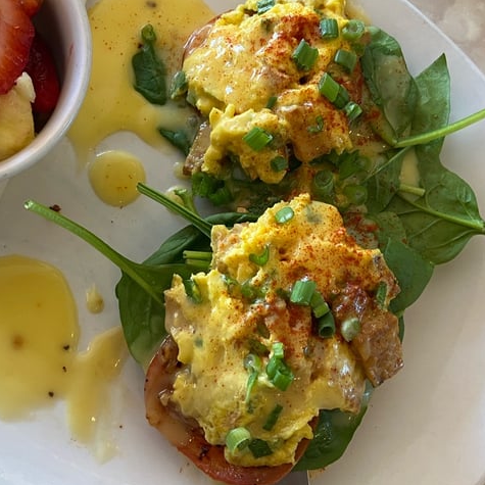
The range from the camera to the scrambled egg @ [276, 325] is 45.3 cm.
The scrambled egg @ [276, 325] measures 8.3 cm across.
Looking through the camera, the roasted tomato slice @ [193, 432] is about 47.0 cm away.
